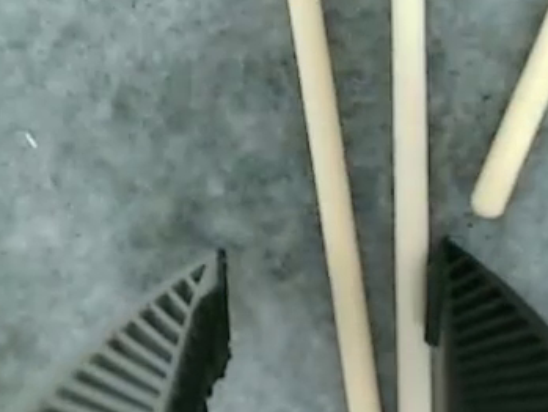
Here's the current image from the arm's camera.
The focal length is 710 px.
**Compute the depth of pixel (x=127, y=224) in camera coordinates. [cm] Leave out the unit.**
12.7

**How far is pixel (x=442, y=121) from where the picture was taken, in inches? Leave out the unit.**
4.6

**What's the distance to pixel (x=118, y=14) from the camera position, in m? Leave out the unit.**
0.124

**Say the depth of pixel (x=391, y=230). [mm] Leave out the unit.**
121

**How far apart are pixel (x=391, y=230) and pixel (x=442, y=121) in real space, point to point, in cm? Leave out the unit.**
2.0

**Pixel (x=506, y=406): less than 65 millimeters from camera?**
No.

